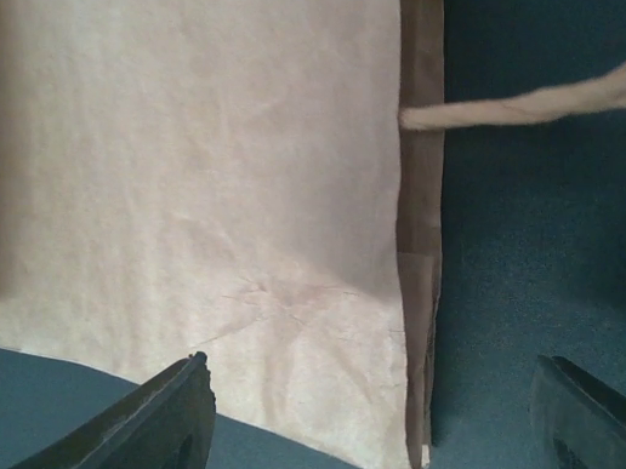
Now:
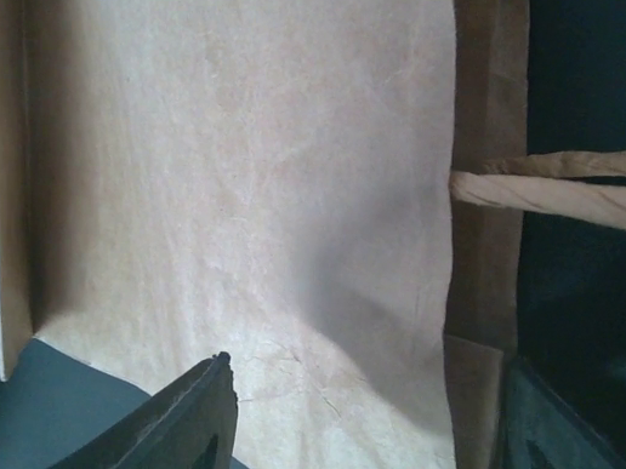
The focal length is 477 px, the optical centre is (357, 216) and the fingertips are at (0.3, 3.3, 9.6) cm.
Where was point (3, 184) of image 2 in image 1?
out of view
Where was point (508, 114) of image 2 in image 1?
[430, 80]
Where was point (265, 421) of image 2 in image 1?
[229, 354]
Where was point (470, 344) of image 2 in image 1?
[408, 255]
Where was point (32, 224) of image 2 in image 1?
out of view
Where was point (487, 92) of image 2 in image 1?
[414, 63]
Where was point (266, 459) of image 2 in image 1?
[229, 393]
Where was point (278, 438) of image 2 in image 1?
[242, 368]
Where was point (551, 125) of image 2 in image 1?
[461, 86]
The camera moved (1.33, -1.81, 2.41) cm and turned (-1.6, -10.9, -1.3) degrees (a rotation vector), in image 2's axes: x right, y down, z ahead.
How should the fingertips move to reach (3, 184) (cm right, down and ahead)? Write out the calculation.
Match in image 1: out of view, so can't triangulate
Estimated depth ≈ 19.7 cm
Right of the camera ≈ -14.9 cm
Down from the camera ≈ -1.3 cm
From the fingertips = (right, down, depth) − fingertips = (-14.9, -1.3, 19.7) − (0.3, 3.3, 9.6) = (-15.2, -4.6, 10.1) cm
Between the fingers? no
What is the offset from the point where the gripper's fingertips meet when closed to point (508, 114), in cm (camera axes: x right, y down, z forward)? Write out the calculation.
Match in image 1: (430, 80)
Lens distortion: small
With the camera's turn undone = (430, 80) rotated by (1.6, 10.9, 1.3) degrees = (531, 61)
Shift in y = 61 − 114 = -53 px
Pixels from centre = 61 − 216 = -155 px
Depth = (focal length × move down − pixels from centre × move ahead) ÷ shift = (477 × (-1.81) − (-155) × 2.41) ÷ (-53) = (-863.37 − (-373.55)) ÷ (-53) = -489.82 ÷ (-53) = 9.2 cm
Right of the camera = (x − centre x) × depth ÷ focal length = (508 − 357) × 9.2 ÷ 477 = 2.9 cm
Down from the camera = (y − centre y) × depth ÷ focal length = (114 − 216) × 9.2 ÷ 477 = -2.0 cm
From the fingertips = (right, down, depth) − fingertips = (2.9, -2.0, 9.2) − (0.3, 3.3, 9.6) = (2.6, -5.3, -0.4) cm
Between the fingers? no
